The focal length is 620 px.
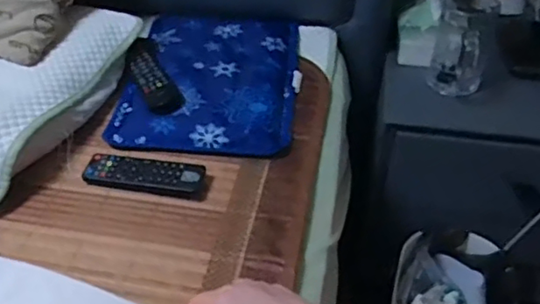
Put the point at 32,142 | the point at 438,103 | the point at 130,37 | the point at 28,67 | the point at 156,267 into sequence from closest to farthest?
the point at 156,267 → the point at 32,142 → the point at 28,67 → the point at 130,37 → the point at 438,103

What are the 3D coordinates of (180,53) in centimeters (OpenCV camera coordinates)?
(-14.3, -15.8, 97.4)

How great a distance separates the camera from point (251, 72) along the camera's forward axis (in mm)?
924

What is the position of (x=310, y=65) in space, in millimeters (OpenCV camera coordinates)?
(60, -135, 981)

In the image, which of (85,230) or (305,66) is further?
(305,66)

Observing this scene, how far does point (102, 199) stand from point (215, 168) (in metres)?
0.147

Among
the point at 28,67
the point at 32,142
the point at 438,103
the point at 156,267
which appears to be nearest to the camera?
the point at 156,267

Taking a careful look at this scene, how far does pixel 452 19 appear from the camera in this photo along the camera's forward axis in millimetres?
964

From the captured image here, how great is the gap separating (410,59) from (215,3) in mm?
347

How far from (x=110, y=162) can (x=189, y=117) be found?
127mm

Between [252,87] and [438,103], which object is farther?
[438,103]

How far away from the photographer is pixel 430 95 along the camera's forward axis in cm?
104.5

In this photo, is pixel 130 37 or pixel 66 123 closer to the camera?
pixel 66 123

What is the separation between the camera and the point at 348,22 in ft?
3.471

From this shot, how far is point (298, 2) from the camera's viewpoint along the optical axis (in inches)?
41.53

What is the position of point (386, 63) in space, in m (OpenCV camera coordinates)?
(0.194, -0.150, 1.085)

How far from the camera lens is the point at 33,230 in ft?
2.258

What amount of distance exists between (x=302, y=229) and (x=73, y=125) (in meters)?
0.323

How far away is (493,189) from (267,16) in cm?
45.6

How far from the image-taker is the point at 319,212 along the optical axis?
72.6 centimetres

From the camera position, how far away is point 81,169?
769 millimetres

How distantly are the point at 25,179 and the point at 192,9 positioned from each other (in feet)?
1.540

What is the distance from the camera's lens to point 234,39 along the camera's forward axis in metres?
1.001
